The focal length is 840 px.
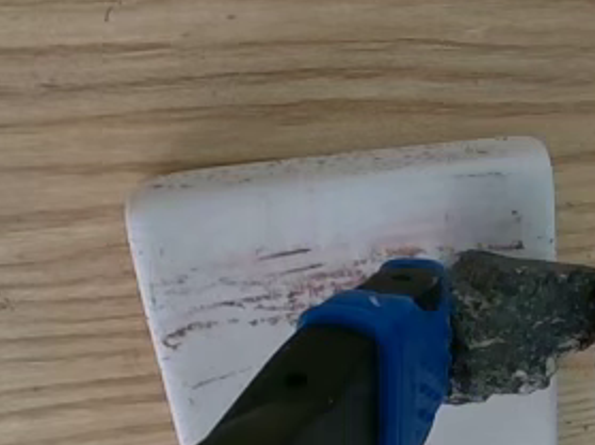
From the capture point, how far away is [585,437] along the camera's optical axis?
14.3 cm

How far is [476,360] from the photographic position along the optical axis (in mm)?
130

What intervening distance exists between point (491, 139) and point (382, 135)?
0.016 meters

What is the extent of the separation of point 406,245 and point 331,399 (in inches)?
1.16

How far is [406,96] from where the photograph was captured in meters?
0.124

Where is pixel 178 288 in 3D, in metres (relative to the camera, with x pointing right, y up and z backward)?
(-0.016, -0.009, -0.118)

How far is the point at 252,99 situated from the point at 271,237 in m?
0.021

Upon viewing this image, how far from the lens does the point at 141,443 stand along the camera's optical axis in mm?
145

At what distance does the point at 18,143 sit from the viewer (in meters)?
0.127

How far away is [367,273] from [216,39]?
38mm

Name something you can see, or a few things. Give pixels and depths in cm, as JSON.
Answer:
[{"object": "mineral", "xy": [508, 316], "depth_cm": 12.8}]

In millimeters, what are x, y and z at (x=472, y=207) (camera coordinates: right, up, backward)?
(24, 2, -115)

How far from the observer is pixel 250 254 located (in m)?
0.117

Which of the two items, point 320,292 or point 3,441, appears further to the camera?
point 3,441

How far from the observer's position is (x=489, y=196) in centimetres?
11.5

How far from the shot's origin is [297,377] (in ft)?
0.333

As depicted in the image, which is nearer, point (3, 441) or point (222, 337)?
point (222, 337)
